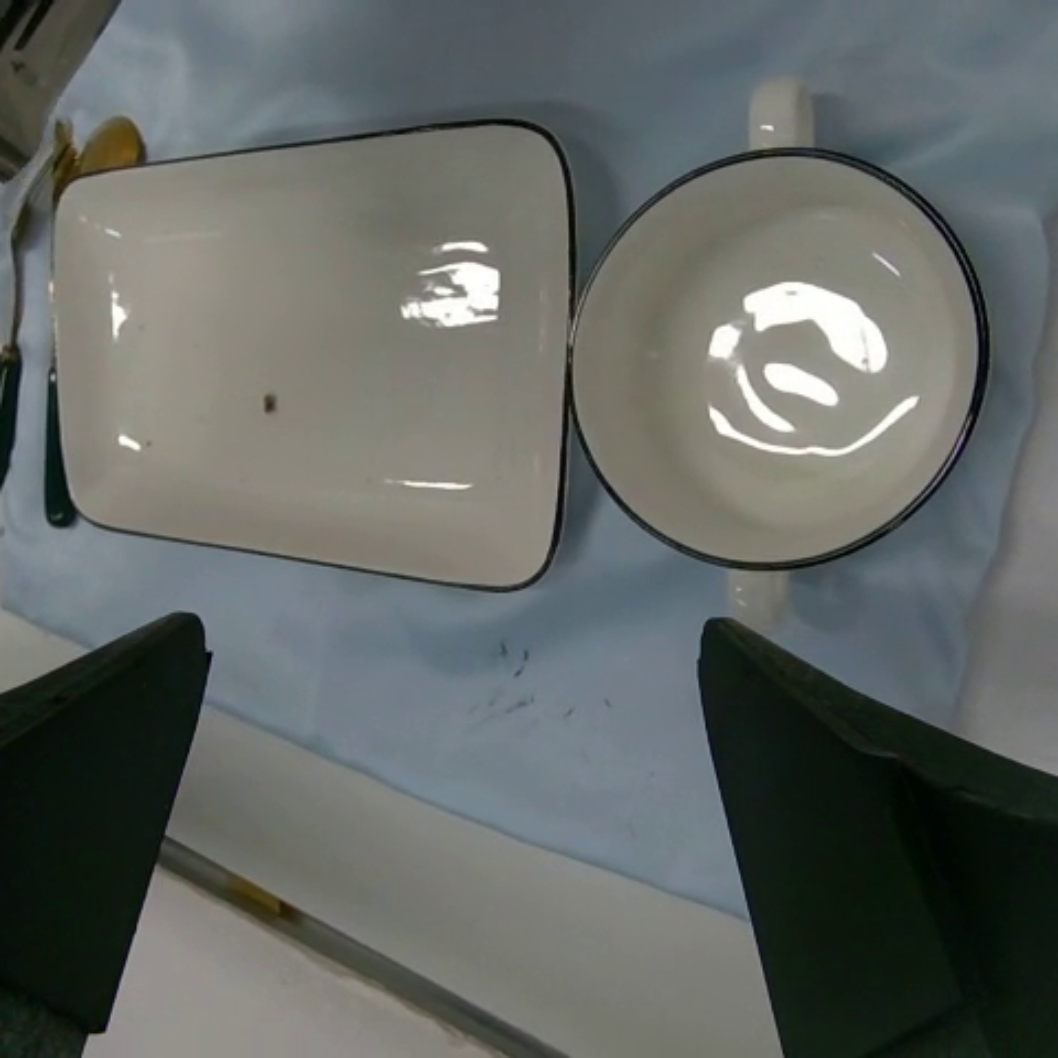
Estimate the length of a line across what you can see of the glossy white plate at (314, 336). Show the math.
Actual size ≈ 15.3 cm
Opposite edges: (312, 144), (312, 560)
Apparent size = 560 - 144 = 416 px
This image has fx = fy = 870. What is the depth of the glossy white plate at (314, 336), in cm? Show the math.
Distance from the camera = focal length * actual size / apparent size = 870 * 15.3 / 416 = 32.0 cm
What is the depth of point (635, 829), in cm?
30.7
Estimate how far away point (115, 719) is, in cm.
11.5
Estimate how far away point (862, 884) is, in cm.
8.4
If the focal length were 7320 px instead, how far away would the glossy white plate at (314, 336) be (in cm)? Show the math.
Distance from the camera = focal length * actual size / apparent size = 7320 * 15.3 / 416 = 269.2 cm
